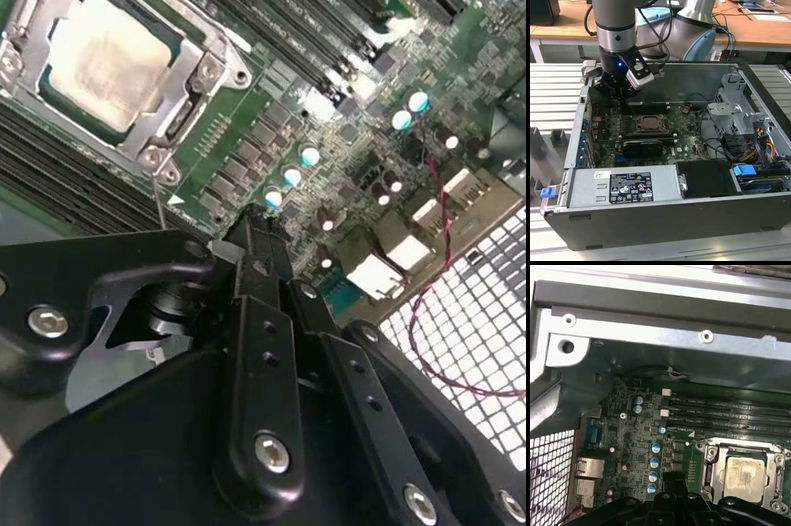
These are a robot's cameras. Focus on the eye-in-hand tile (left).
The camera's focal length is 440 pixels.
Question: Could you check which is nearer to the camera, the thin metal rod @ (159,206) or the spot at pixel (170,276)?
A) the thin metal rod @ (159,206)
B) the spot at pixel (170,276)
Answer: B

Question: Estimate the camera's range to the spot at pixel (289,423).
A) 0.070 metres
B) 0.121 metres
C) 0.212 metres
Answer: A

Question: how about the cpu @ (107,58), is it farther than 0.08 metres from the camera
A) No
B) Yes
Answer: B

